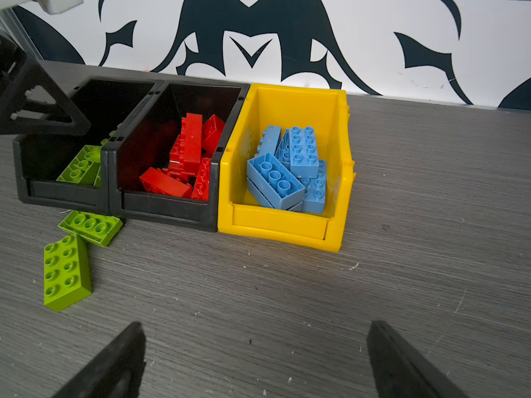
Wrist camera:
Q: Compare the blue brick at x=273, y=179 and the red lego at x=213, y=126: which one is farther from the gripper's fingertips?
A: the red lego
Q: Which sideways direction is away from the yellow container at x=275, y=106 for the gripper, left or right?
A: left
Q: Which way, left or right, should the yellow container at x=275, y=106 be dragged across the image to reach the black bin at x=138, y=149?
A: left
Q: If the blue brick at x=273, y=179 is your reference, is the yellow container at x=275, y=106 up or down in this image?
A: up
